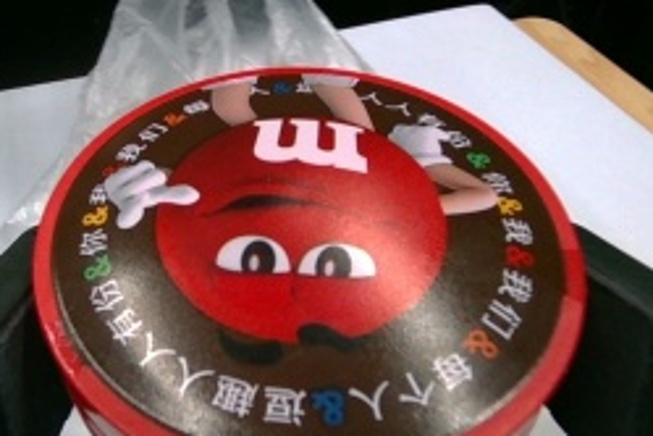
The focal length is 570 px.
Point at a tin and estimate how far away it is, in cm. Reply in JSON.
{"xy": [308, 284], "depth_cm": 6.8}
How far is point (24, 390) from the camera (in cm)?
7.1
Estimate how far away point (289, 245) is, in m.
0.072
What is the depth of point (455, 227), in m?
0.074
